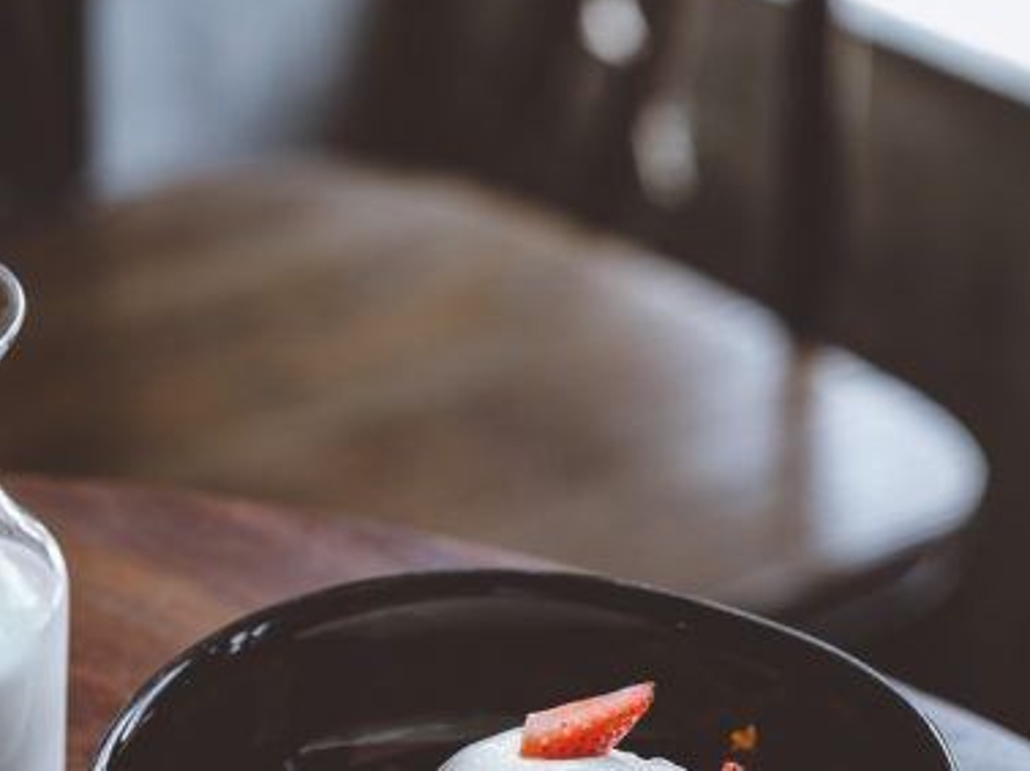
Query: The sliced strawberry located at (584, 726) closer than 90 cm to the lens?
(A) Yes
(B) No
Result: A
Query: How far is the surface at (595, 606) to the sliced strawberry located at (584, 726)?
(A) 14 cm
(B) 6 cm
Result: B
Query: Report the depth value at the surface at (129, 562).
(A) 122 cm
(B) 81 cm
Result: B
